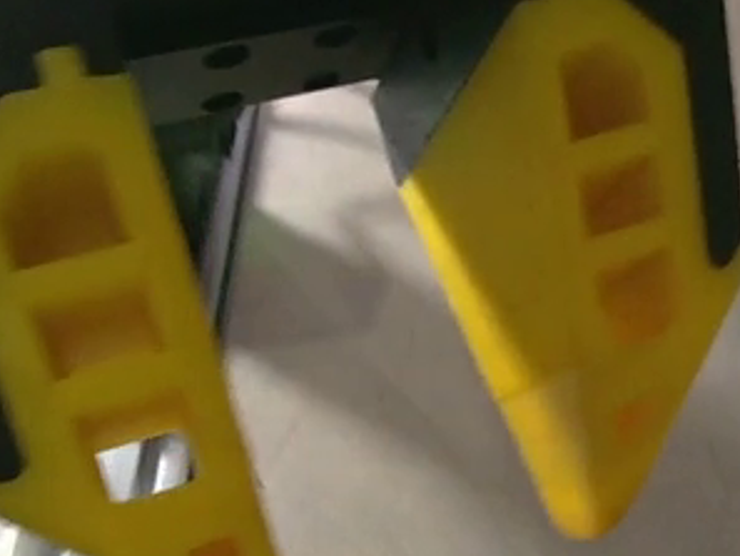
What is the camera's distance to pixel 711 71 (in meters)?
0.110

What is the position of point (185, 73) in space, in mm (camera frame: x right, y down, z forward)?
(-25, -28, 140)

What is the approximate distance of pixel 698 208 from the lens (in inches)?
4.38

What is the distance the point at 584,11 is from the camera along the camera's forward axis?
10.5 centimetres

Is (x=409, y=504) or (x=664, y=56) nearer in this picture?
(x=664, y=56)

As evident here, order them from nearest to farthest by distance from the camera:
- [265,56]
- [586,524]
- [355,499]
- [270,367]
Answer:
[586,524]
[265,56]
[355,499]
[270,367]

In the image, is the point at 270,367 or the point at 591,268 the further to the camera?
the point at 270,367

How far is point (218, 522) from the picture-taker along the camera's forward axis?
0.324ft

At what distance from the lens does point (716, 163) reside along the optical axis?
112mm

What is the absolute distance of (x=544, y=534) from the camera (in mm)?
411

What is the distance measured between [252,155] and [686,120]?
413 millimetres

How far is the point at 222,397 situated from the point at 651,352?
0.162ft

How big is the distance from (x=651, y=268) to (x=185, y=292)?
0.175 feet

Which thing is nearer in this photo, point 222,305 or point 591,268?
point 591,268

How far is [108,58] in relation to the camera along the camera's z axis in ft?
0.310

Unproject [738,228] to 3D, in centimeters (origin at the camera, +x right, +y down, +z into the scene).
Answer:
(4.4, -0.6, 11.3)

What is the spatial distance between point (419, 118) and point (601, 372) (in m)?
0.050

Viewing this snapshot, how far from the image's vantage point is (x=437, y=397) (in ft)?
1.452

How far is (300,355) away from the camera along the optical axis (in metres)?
0.447

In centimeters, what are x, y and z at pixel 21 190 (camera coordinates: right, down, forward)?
(-3.1, -0.8, 9.3)

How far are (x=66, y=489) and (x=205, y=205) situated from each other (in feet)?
1.244

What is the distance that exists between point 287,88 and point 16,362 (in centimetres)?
7.4

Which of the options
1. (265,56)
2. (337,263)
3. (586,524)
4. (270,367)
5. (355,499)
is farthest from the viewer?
(337,263)
